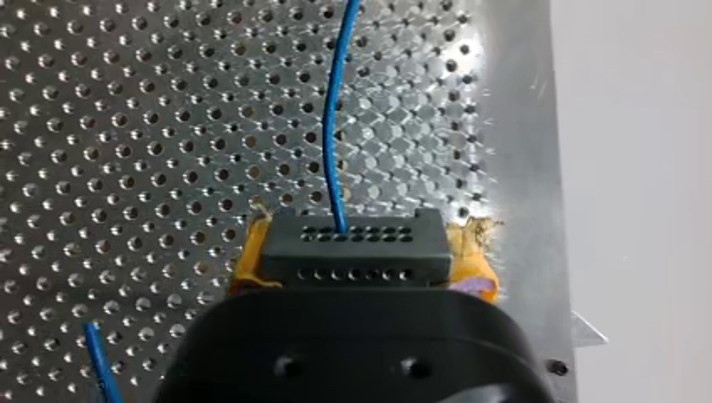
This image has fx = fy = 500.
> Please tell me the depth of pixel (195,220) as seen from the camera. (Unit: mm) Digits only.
332
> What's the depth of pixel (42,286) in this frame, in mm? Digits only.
327
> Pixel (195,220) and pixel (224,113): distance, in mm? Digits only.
73
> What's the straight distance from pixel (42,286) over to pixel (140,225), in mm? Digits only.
74
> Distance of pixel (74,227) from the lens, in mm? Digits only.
325
